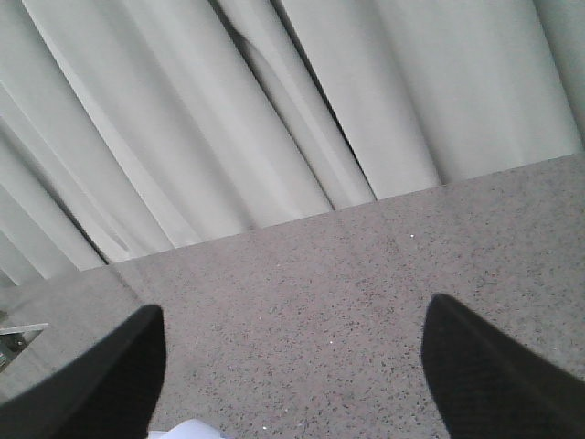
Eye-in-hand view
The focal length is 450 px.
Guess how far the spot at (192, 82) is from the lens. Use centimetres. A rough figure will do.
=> 67 cm
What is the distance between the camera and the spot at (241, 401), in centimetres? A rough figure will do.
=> 45 cm
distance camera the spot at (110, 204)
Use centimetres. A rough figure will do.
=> 89 cm
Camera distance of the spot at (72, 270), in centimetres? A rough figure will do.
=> 108 cm
